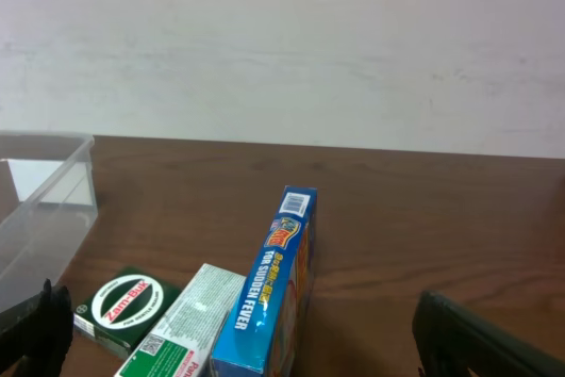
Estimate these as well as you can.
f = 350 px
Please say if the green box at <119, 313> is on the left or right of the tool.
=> Left
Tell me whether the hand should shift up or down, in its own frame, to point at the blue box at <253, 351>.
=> Down
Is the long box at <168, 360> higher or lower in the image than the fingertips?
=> Lower
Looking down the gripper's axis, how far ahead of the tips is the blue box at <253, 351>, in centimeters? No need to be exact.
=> 4 centimeters
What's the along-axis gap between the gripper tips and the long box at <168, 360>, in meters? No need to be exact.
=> 0.09 meters
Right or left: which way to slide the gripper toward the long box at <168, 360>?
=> Left
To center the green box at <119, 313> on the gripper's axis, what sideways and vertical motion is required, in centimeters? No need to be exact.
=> Left by 10 centimeters; down by 13 centimeters
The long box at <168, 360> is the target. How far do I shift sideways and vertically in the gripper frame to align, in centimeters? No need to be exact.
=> Left by 5 centimeters; down by 13 centimeters
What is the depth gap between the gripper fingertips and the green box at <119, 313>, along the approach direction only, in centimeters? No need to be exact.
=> 13 centimeters
